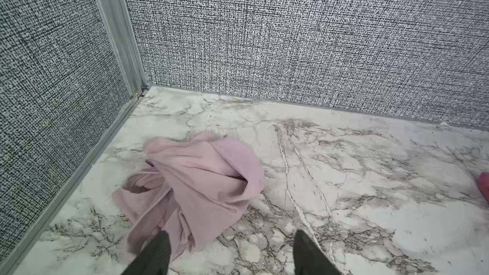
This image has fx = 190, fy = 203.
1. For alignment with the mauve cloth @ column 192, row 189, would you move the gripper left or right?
Left
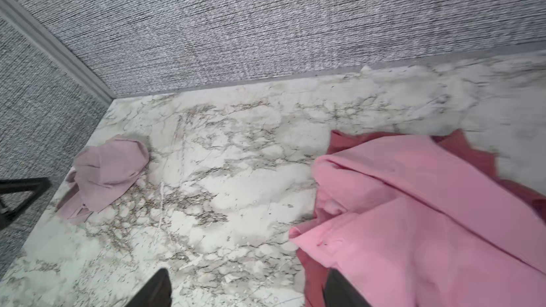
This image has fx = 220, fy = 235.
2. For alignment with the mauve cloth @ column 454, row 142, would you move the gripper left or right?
Right
